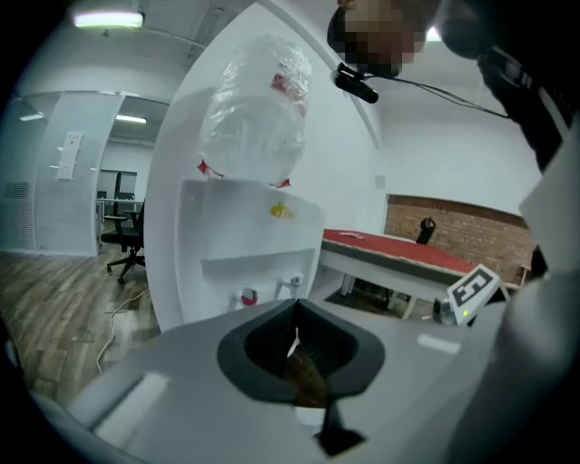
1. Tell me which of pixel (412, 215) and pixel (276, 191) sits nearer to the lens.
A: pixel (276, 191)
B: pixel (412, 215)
A
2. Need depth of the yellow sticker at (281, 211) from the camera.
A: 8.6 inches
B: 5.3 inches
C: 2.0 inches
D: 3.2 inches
A
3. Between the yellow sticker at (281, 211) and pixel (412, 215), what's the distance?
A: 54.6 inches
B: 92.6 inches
B
